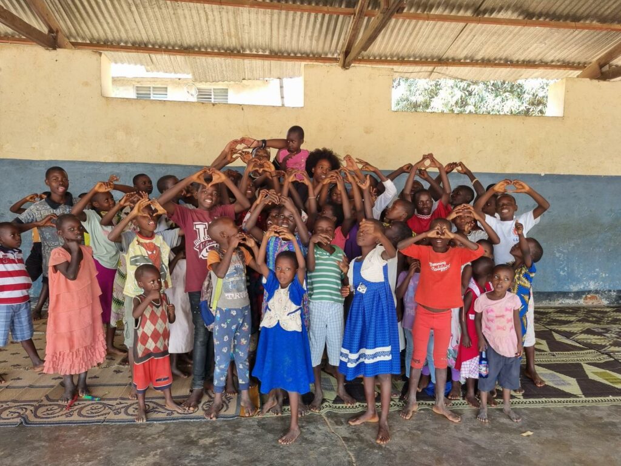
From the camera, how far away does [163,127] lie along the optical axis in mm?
5016

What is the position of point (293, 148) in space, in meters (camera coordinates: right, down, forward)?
(-0.15, -0.74, 4.04)

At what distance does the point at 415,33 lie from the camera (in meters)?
5.13

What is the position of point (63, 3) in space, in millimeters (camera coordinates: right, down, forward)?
(-2456, -2275, 4578)

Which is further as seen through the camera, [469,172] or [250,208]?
[469,172]

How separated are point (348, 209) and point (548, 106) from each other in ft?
13.4

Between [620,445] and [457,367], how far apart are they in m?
0.99

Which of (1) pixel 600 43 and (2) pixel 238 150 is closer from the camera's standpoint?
(2) pixel 238 150

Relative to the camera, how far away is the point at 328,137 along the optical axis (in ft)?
17.3

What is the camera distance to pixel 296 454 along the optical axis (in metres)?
2.51

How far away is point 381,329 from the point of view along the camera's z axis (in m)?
2.86

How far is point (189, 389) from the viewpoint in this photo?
10.7 feet

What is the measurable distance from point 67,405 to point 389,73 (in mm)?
4519

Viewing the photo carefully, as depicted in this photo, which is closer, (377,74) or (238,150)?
(238,150)

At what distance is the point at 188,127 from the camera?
16.6 feet

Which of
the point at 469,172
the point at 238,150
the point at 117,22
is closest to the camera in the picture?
the point at 238,150

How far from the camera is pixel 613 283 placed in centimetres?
595

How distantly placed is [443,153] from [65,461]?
4.72 meters

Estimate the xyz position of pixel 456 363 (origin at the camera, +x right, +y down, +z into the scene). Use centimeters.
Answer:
(102, 91, 321)

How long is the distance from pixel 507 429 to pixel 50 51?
17.7ft

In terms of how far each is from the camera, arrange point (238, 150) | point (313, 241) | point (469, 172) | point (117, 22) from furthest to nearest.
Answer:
point (117, 22), point (469, 172), point (238, 150), point (313, 241)

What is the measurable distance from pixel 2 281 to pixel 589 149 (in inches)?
247

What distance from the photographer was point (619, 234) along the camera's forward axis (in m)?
5.94
